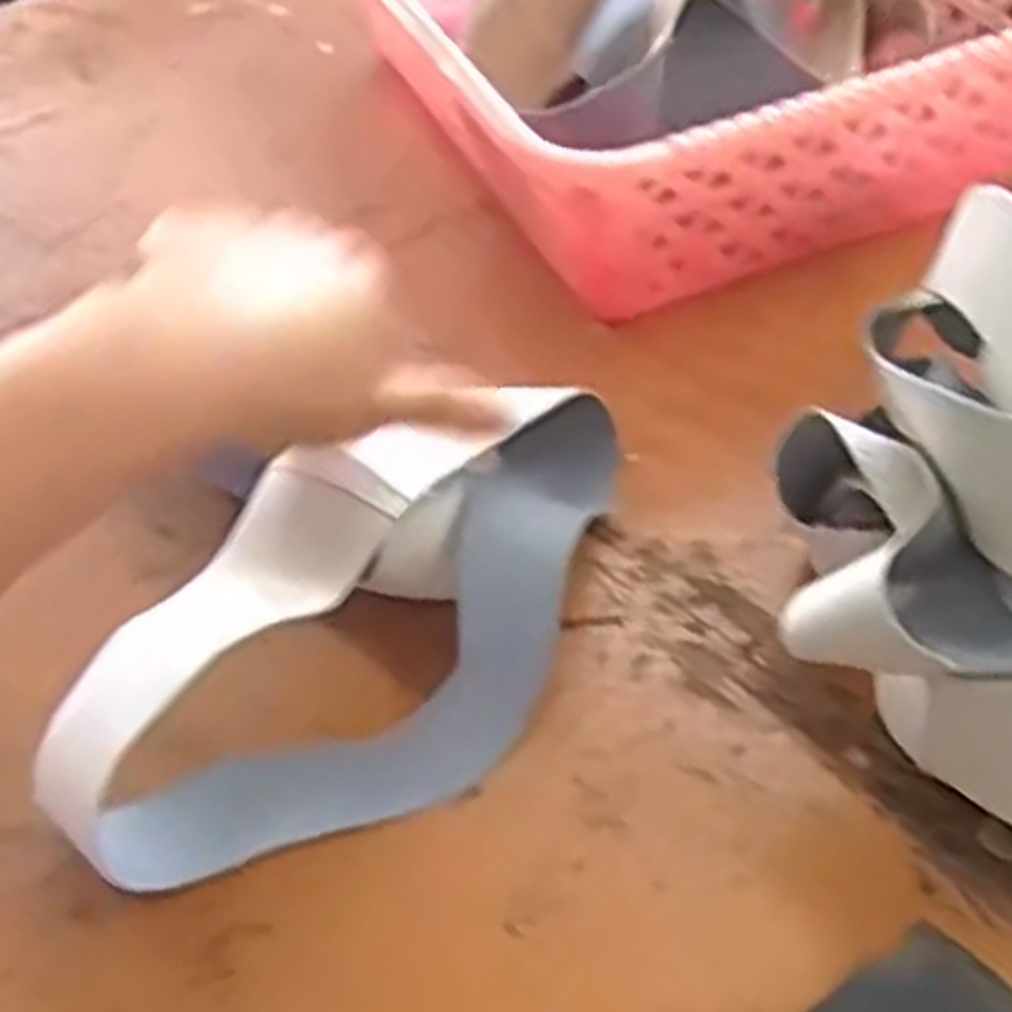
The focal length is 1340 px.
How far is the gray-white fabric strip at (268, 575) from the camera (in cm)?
50.0
